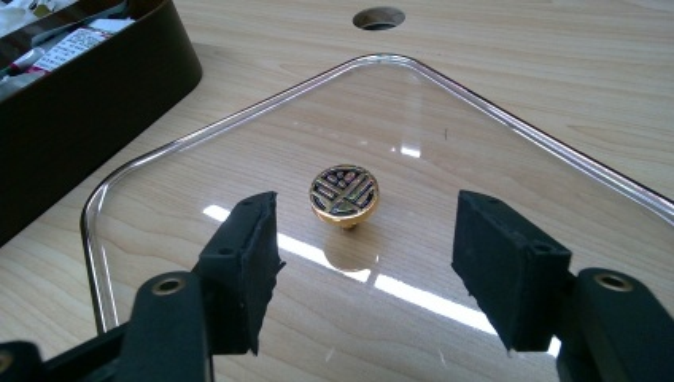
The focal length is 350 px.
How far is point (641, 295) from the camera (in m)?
0.06
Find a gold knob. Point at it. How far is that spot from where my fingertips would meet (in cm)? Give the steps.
Where the fingertips would meet: at (363, 211), depth ≈ 11.2 cm
Gold knob: at (344, 191), depth ≈ 16.1 cm
Forward = object depth - fingertip depth = 16.1 - 11.2 = 4.9 cm
Right of the fingertips ≈ -0.5 cm
Down from the fingertips ≈ -0.6 cm
Distance = sqrt(forward^2 + right^2 + down^2) = sqrt(4.9^2 + (-0.5)^2 + (-0.6)^2) = 5.0 cm
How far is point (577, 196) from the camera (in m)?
0.18
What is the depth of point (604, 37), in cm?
26.8
